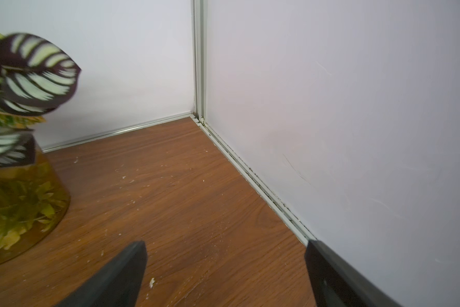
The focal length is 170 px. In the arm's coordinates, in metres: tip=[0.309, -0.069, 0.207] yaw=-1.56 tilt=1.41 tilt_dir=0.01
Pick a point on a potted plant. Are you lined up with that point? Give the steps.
Potted plant: at (20, 75)
Going straight down, the gripper lands: below the picture
Gap right in the picture ≈ -0.186 m
Gap up in the picture ≈ 0.117 m
Picture right, in the arm's axes = (cos(yaw), sin(yaw)) = (cos(-1.56), sin(-1.56)) = (0.011, -1.000)
Picture up, in the arm's axes = (-sin(yaw), cos(yaw)) = (1.000, 0.011)
Move = gap right · picture right + gap up · picture up = -0.186 · (0.011, -1.000) + 0.117 · (1.000, 0.011) = (0.115, 0.187) m
New position = tip + move = (0.309, -0.069) + (0.115, 0.187) = (0.424, 0.118) m
Distance to move = √(0.115² + 0.187²) = 0.220 m
Lined up (within 0.02 m)? 0.220 ≥ 0.02, so no
